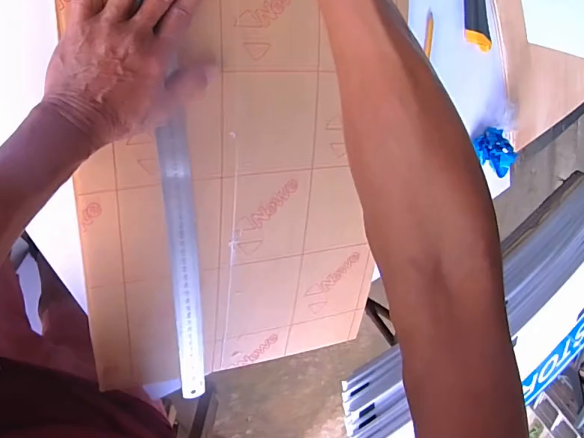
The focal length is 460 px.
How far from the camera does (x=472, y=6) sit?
1.594ft

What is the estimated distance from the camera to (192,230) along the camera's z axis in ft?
1.430

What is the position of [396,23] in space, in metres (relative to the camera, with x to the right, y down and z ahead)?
(0.072, -0.117, 0.262)

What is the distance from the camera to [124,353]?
0.466 m

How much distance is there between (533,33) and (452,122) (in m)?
0.684

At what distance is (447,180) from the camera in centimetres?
24.8

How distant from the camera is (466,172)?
0.248 metres

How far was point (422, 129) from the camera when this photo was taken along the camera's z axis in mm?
250

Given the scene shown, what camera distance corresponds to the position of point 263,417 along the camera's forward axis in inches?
73.88

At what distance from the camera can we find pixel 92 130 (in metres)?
0.306

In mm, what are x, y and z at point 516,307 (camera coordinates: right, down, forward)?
(406, 139, 730)

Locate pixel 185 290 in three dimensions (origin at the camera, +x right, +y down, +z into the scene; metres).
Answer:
(-0.108, 0.073, 0.460)

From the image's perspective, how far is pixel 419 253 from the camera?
0.842 ft
